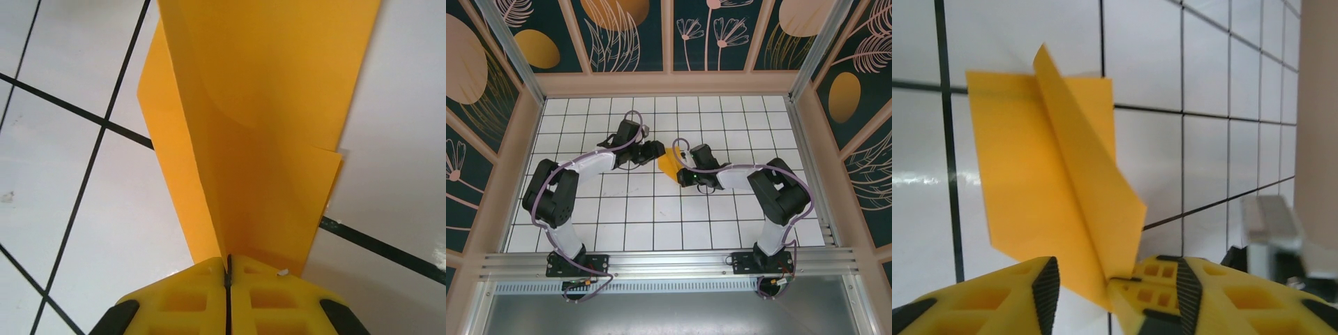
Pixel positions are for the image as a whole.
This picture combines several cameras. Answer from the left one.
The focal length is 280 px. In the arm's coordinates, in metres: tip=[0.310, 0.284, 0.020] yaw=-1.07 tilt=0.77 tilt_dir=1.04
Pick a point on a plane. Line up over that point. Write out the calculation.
Plane: pixel (279, 119)
Spot straight below the gripper: (239, 267)
Error right in the picture: about 0.019 m
Error up in the picture: about 0.053 m
Picture right, in the arm's axes = (cos(yaw), sin(yaw)) = (cos(-1.07), sin(-1.07)) = (0.480, -0.877)
Picture up, in the arm's axes = (-sin(yaw), cos(yaw)) = (0.877, 0.480)
Move = error right * picture right + error up * picture up = 0.019 * (0.480, -0.877) + 0.053 * (0.877, 0.480) = (0.056, 0.009) m
Goal = tip + move = (0.310, 0.284) + (0.056, 0.009) = (0.366, 0.293) m
Distance to move = sqrt(0.056^2 + 0.009^2) = 0.057 m
Lined up to begin with (within 0.02 m)? 0.057 >= 0.02, so no
